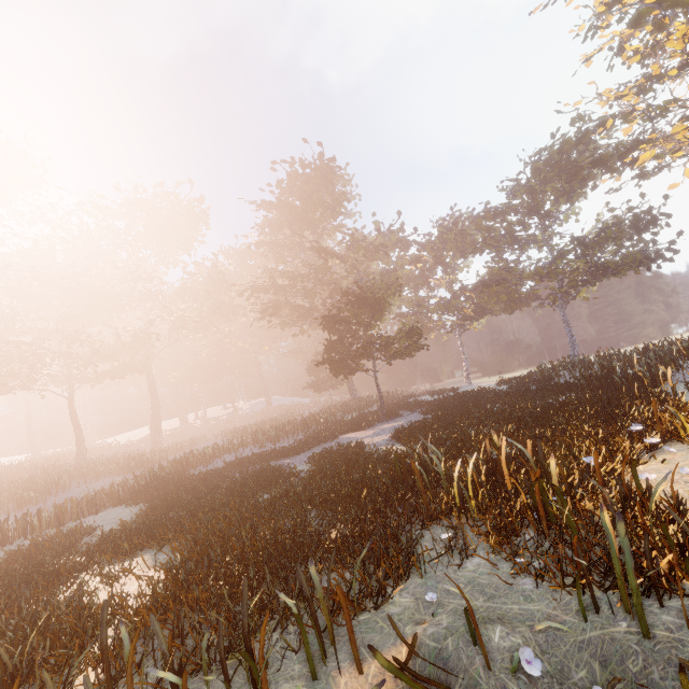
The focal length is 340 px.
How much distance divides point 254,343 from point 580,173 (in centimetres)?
5039

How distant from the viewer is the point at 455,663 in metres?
3.36

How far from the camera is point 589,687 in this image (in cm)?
310

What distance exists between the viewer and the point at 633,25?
56.7ft

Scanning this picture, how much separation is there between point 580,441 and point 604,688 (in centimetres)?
599

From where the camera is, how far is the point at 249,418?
62219 millimetres

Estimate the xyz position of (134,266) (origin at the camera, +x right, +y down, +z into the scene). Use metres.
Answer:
(-27.01, -10.02, 44.22)

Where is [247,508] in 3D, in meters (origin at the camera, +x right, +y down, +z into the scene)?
(-2.55, 4.30, 9.03)

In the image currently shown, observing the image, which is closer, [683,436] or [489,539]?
[489,539]

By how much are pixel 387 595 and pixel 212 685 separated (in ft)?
7.17

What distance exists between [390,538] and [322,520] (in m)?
1.99

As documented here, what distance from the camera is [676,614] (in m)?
3.22

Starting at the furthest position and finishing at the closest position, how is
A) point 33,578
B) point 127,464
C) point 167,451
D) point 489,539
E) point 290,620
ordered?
point 167,451 > point 127,464 > point 33,578 > point 489,539 > point 290,620

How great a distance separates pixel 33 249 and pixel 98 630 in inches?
1807

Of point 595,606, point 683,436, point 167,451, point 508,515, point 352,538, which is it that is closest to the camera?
point 595,606

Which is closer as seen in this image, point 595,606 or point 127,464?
point 595,606

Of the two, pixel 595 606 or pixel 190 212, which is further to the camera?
pixel 190 212

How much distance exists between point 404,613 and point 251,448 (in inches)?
855

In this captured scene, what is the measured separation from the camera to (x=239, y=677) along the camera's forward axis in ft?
12.6

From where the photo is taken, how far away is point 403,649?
3.71 m

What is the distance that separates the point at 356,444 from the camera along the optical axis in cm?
1387

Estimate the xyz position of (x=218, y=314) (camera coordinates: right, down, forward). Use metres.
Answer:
(-17.67, -4.14, 48.12)

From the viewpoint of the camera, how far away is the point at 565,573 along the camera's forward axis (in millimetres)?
4004
